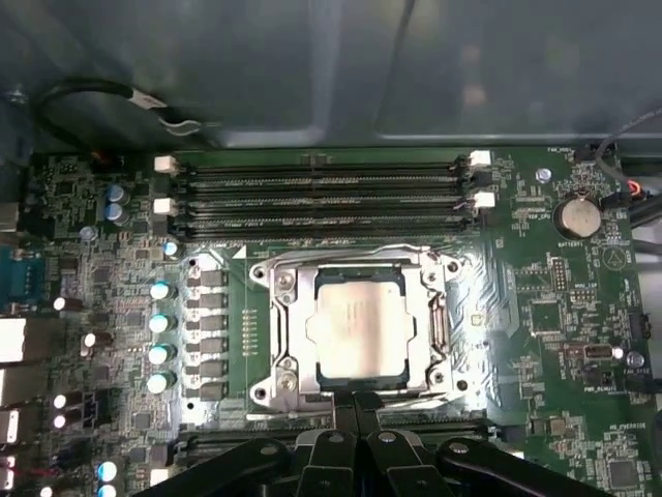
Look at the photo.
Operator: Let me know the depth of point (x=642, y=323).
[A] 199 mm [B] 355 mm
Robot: A
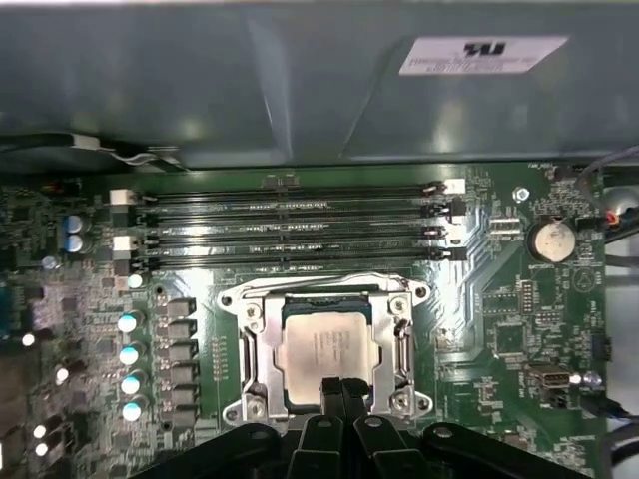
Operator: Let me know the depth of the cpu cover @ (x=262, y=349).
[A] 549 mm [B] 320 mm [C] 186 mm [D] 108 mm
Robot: C
